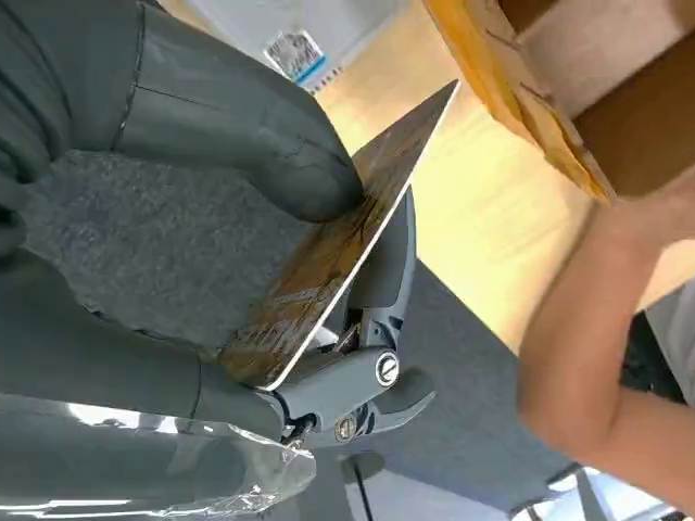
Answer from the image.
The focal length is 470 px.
The depth at the spot at pixel x=397, y=436 is 213.9 cm.
The estimated depth of the spot at pixel x=572, y=379 from the camera is 43.6 cm.
The estimated depth of the spot at pixel x=186, y=238 from the camera is 117.0 cm.
